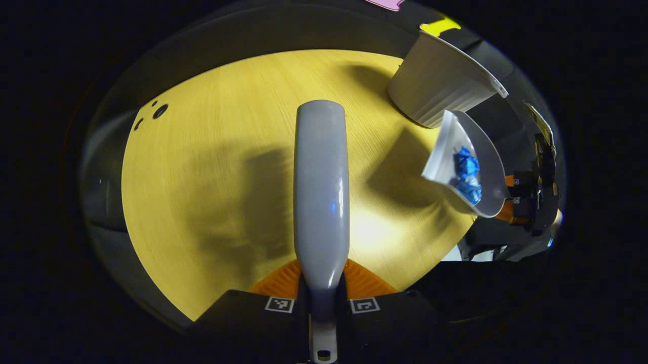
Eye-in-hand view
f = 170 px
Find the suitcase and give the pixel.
not in frame
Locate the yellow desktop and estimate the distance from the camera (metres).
(212, 167), 0.165 m
